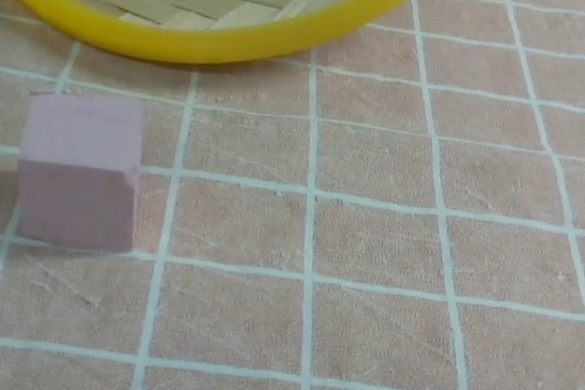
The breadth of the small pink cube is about 3 centimeters.
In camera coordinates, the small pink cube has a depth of 26 centimeters.
